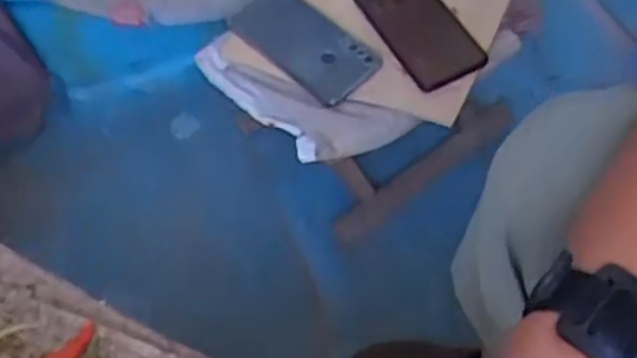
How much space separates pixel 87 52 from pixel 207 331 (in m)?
0.351

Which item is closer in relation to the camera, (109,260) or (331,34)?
(331,34)

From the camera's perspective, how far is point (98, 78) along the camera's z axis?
0.996 metres

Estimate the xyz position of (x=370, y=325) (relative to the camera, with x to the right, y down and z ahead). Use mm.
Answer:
(59, 165, 925)

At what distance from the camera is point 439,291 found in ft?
2.985

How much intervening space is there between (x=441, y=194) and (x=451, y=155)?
0.064m

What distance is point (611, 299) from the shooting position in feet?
0.988

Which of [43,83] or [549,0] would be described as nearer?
[43,83]

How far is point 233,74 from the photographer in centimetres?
86.0

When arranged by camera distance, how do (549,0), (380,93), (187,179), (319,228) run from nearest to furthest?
(380,93), (319,228), (187,179), (549,0)

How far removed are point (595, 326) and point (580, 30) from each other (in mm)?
921

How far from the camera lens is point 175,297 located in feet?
3.021

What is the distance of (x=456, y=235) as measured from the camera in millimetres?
892

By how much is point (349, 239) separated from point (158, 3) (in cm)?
36.5

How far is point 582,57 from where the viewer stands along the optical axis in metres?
1.132

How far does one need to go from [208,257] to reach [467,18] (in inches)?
15.38

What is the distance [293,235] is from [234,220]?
3.38 inches

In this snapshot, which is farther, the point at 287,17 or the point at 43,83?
the point at 43,83

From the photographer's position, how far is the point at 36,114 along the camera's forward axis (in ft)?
3.240

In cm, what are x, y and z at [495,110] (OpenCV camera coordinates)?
(22.0, -8.5, 98.9)

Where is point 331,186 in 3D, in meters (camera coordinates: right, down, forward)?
(0.015, 0.008, 0.905)

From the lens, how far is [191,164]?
1008mm

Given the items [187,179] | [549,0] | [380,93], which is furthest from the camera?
[549,0]
